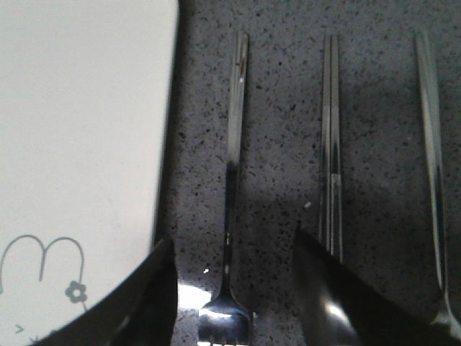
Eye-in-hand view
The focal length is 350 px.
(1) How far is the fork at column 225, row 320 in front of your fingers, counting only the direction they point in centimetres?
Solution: 3.2
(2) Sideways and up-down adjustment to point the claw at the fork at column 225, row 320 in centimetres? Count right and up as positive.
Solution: -0.5, -5.6
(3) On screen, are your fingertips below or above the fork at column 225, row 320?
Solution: above
